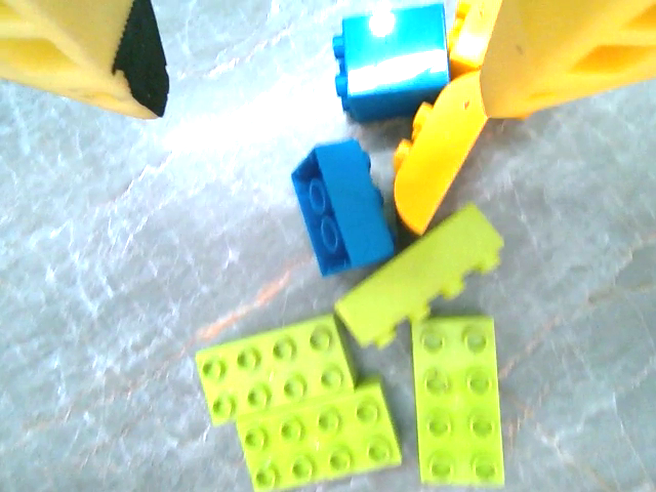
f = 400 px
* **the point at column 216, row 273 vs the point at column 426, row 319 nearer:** point at column 426, row 319
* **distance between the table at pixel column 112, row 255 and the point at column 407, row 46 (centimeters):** 16.8
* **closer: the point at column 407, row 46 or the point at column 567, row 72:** point at column 567, row 72
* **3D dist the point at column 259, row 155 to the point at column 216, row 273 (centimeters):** 6.0
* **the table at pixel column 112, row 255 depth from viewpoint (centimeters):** 20.2
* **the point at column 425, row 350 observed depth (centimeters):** 15.5
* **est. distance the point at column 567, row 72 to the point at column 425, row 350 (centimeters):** 11.1
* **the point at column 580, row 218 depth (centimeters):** 16.7
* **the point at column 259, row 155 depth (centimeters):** 19.1
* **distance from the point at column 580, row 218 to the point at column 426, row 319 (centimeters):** 7.8
